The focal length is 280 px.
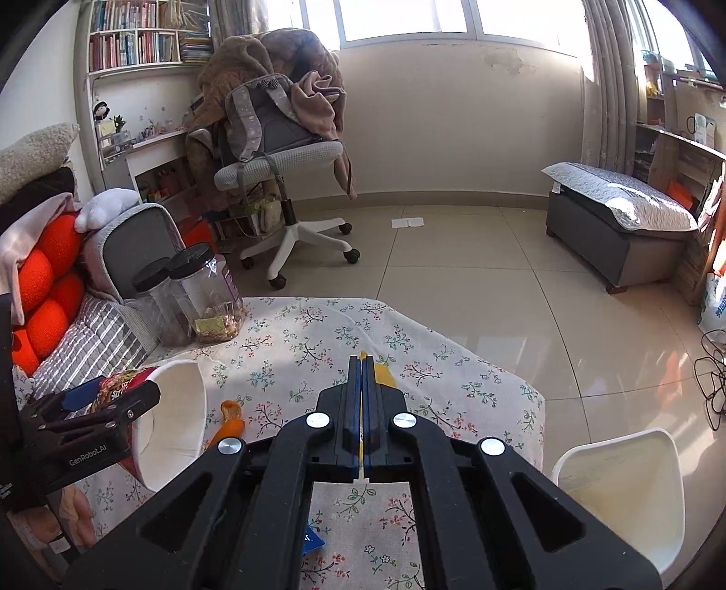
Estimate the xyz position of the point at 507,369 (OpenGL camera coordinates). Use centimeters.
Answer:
(36.4, -18.4, -62.2)

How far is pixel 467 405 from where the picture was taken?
29.4 centimetres

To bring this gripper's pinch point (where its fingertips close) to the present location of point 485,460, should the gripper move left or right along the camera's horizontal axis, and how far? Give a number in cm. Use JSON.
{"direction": "right", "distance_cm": 3.1}

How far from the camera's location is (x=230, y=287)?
0.46 m

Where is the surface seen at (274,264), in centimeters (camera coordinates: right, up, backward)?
(-34.9, 12.6, -105.9)

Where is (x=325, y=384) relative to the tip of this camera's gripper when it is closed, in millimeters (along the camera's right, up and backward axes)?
(-51, -79, -227)

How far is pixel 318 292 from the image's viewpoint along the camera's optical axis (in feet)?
3.32

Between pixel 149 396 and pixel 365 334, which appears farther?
pixel 365 334

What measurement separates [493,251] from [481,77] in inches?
40.63

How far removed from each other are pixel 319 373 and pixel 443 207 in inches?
57.02

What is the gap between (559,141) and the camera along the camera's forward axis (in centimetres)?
116.7

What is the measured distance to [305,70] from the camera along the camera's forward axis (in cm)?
90.2

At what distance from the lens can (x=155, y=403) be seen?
0.464ft

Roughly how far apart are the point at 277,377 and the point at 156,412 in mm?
202

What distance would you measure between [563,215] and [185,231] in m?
1.73

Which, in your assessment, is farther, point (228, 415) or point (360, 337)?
point (360, 337)

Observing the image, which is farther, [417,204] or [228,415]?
[417,204]

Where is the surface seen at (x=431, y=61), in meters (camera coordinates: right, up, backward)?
(0.378, 1.304, -1.115)

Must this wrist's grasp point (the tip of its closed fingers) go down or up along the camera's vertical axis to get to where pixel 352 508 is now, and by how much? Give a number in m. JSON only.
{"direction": "down", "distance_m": 0.170}

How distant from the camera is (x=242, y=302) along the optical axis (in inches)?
20.12

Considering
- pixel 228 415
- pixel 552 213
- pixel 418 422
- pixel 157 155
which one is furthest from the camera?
pixel 552 213

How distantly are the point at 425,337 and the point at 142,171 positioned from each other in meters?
1.14

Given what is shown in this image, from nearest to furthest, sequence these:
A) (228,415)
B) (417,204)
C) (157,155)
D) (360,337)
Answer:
(228,415), (360,337), (157,155), (417,204)

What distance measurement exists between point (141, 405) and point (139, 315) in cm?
42.5

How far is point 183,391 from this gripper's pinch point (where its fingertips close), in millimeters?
184

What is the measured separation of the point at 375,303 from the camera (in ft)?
1.60

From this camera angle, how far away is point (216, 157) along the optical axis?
104.3 centimetres
